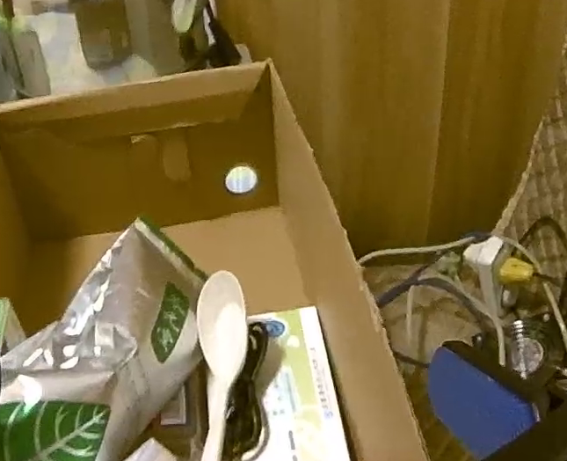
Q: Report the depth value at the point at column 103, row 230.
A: Approximately 51.9 centimeters
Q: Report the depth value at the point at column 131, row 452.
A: Approximately 31.5 centimeters
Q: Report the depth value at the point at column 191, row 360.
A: Approximately 35.6 centimeters
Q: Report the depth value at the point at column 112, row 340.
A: Approximately 32.0 centimeters
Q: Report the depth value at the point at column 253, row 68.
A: Approximately 45.3 centimeters
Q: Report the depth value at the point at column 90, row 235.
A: Approximately 52.1 centimeters
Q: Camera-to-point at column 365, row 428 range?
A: Approximately 30.8 centimeters
